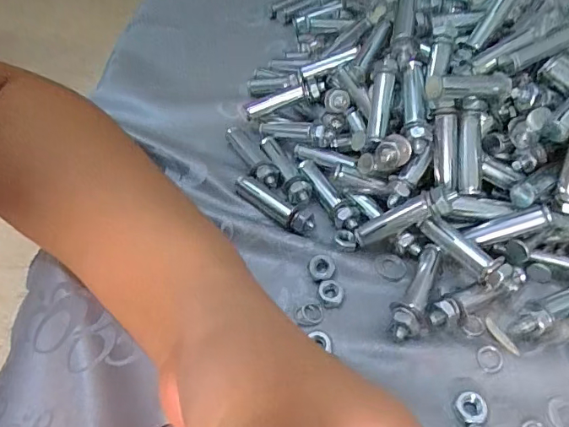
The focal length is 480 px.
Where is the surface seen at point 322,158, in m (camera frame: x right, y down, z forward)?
(0.024, -0.034, 0.292)

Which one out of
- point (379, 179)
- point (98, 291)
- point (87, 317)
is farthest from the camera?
point (379, 179)

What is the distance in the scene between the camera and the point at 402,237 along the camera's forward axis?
25.2cm

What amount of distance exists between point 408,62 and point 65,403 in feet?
0.788

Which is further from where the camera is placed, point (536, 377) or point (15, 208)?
point (15, 208)

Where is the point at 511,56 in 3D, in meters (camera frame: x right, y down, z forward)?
(0.118, -0.082, 0.249)

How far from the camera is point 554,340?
0.226 metres

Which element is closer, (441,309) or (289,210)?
(441,309)

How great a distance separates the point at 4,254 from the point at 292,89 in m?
1.101

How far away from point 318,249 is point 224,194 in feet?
0.226

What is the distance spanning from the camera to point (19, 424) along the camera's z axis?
0.676ft

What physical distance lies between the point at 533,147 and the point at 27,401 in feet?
0.894

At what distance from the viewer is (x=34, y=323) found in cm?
23.8

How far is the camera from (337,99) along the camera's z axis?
11.40 inches

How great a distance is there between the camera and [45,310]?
24.0 cm

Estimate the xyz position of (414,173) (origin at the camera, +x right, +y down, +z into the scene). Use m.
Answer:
(0.070, -0.022, 0.260)

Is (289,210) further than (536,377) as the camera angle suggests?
Yes

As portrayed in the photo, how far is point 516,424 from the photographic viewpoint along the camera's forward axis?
205 millimetres

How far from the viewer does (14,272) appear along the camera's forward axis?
1122 mm

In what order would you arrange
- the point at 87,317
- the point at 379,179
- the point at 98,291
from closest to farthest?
the point at 98,291
the point at 87,317
the point at 379,179

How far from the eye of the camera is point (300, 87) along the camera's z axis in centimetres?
30.0

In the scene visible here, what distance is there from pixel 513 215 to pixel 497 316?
0.050 metres

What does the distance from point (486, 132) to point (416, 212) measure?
2.69 inches
